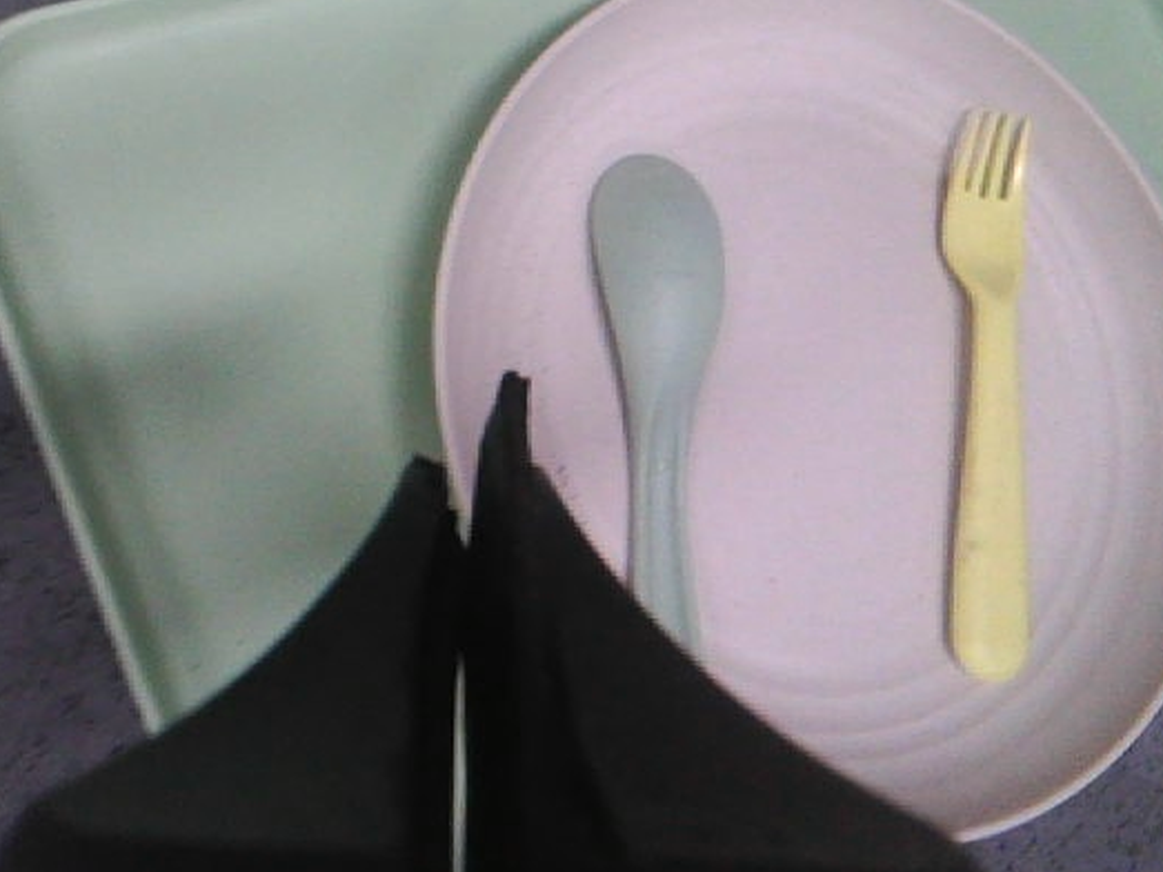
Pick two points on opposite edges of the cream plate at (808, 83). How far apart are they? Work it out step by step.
True size ≈ 17.9 cm
Edges: (700, 588), (1063, 80)
Size in the image = sqrt((1063 - 700)^2 + (588 - 80)^2) = 624 px
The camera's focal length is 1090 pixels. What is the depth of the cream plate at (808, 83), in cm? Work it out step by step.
Depth = focal length * true size / size in the image = 1090 * 17.9 / 624 = 31.3 cm
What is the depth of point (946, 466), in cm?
30.7
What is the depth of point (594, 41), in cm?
27.6
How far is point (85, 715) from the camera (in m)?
0.238
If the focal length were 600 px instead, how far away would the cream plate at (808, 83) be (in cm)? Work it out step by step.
Depth = focal length * true size / size in the image = 600 * 17.9 / 624 = 17.2 cm
